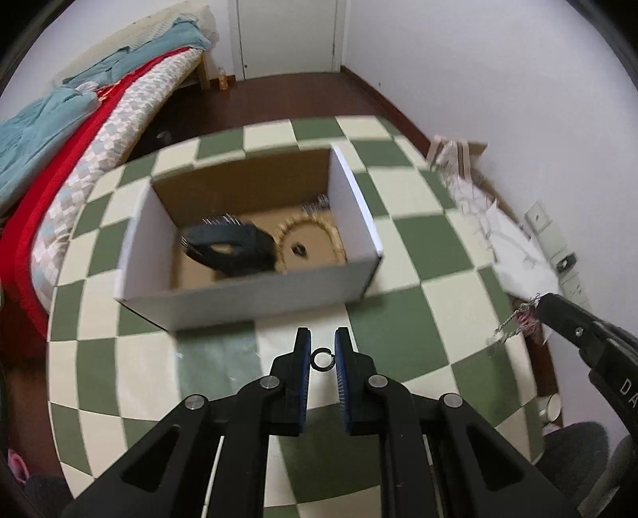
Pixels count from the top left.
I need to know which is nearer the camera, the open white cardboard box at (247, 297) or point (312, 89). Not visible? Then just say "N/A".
The open white cardboard box at (247, 297).
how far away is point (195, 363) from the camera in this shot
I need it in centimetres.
About 17.3 cm.
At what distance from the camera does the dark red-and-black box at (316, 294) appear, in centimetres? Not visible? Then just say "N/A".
N/A
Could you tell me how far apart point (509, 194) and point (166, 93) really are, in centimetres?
About 135.7 cm.
